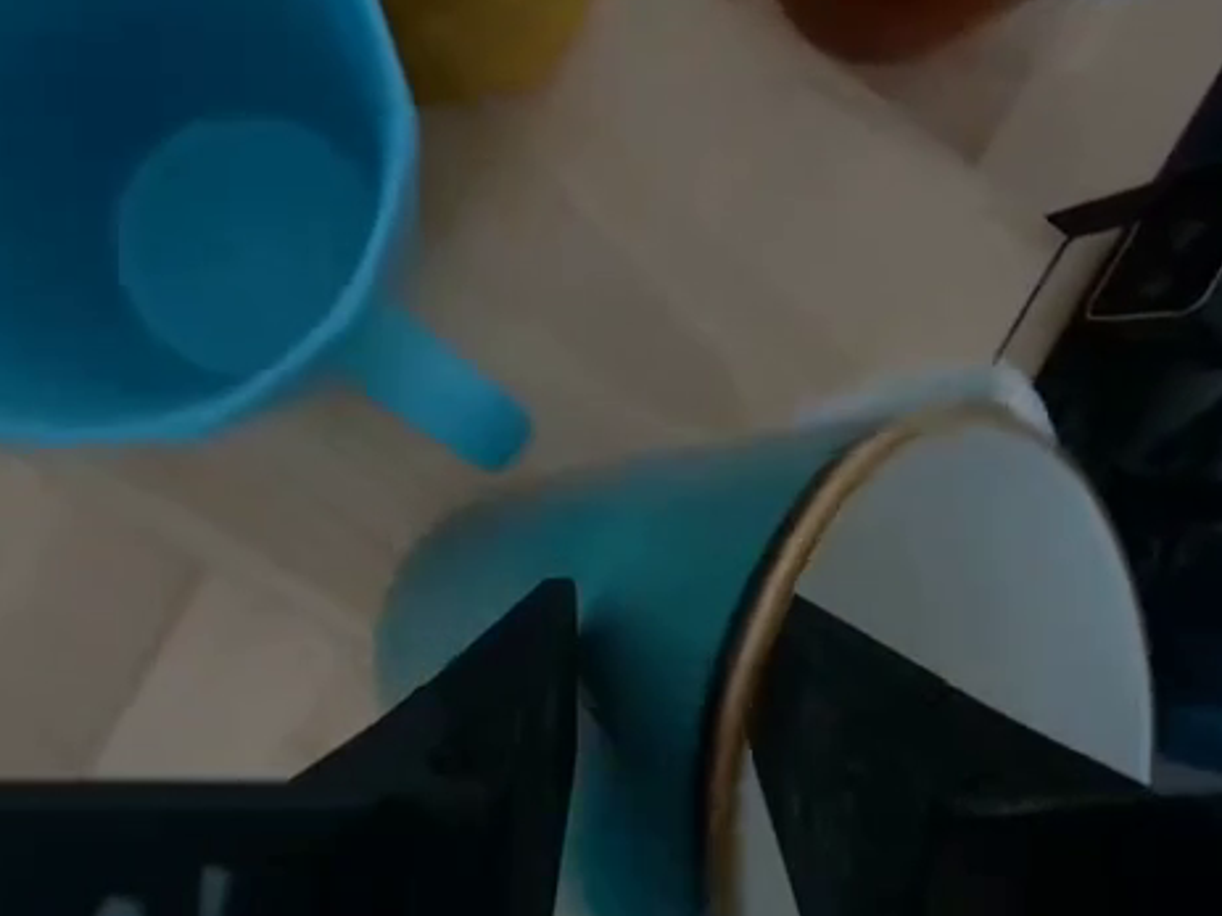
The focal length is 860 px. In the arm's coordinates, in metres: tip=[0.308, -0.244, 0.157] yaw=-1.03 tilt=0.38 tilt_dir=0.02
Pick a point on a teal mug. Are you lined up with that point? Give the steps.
Teal mug: pixel (650, 603)
Spot straight below the gripper: (668, 623)
Gap right in the image ~ -0.006 m
Gap up in the image ~ 0.005 m
Image right, in the arm's axes = (cos(yaw), sin(yaw)) = (cos(-1.03), sin(-1.03)) = (0.515, -0.857)
Image up, in the arm's axes = (-sin(yaw), cos(yaw)) = (0.857, 0.515)
Move = gap right * image right + gap up * image up = -0.006 * (0.515, -0.857) + 0.005 * (0.857, 0.515) = (0.001, 0.008) m
Target = tip + move = (0.308, -0.244) + (0.001, 0.008) = (0.309, -0.236) m
Length of the move = sqrt(0.001**2 + 0.008**2) = 0.008 m
Lined up (within 0.02 m)? 0.008 < 0.02, so yes
